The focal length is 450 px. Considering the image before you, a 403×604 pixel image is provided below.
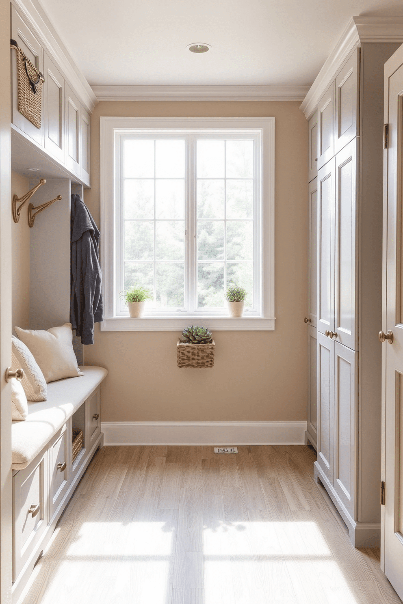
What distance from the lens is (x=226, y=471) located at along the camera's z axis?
2.96m

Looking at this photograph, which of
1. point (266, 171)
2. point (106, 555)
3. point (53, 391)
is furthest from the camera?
point (266, 171)

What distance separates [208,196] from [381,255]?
1.66 meters

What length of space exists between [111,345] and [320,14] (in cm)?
246

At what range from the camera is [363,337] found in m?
2.13

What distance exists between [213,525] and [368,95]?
226 cm

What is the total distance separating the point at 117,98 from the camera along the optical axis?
3.30 m

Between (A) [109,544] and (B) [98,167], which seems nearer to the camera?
(A) [109,544]

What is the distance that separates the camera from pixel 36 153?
223 cm

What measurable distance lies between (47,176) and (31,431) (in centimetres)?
165

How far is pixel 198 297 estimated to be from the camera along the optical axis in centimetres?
348

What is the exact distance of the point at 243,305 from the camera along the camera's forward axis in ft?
11.0

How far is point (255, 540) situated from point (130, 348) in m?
1.65

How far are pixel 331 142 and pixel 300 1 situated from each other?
72 centimetres

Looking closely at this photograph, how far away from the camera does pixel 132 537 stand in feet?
7.25

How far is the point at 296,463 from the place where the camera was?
10.1 feet

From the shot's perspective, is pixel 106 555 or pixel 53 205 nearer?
pixel 106 555

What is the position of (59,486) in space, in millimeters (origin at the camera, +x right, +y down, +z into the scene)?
(-741, 958, 2338)

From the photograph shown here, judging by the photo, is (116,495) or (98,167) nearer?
(116,495)

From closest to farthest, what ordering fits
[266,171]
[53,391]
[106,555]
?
[106,555] → [53,391] → [266,171]

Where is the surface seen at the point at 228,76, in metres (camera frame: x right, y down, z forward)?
(0.19, -1.54, 3.08)

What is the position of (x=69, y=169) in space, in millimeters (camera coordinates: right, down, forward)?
(-799, -804, 2725)

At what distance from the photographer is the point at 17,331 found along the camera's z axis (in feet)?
8.33
